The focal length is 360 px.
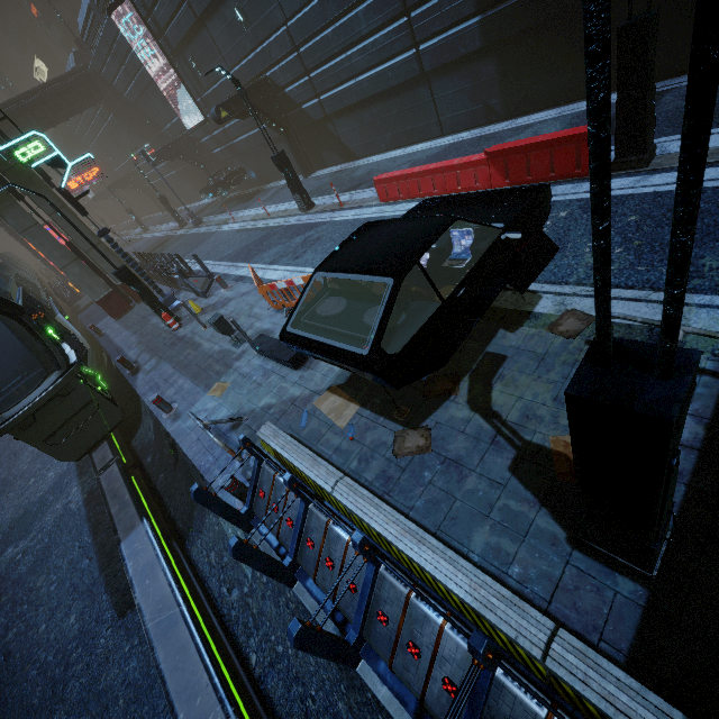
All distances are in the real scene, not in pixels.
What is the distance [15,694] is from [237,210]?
23100 millimetres

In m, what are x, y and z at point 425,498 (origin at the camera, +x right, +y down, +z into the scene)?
(0.83, 1.76, 4.56)

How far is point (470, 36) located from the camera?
1158 cm

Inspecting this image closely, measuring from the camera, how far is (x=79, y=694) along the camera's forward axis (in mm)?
5996

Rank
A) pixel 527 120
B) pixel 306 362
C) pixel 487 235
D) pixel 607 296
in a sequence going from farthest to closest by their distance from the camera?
pixel 527 120 > pixel 306 362 > pixel 487 235 > pixel 607 296

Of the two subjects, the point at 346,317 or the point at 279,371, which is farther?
the point at 279,371

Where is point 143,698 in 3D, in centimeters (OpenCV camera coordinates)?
(-330, 517, 549)

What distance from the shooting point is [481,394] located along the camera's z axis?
5.27 m

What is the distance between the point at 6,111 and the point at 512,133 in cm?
3693

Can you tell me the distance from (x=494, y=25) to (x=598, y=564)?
14449 millimetres

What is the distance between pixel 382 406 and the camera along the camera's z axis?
19.6 feet

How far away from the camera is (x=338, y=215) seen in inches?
542

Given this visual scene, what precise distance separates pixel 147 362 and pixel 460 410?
10.8 meters

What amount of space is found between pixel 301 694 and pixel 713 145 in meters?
11.4

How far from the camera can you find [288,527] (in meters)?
4.59

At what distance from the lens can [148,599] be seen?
5.80m

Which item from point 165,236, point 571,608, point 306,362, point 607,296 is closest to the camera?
point 607,296

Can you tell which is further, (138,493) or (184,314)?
(184,314)

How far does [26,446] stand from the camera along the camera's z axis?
1443 centimetres

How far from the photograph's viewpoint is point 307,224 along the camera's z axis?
14.7m

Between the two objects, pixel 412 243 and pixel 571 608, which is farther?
pixel 412 243

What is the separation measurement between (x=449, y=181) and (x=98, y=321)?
61.7ft

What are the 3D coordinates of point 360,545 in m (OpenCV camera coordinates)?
(0.00, 1.65, 3.20)
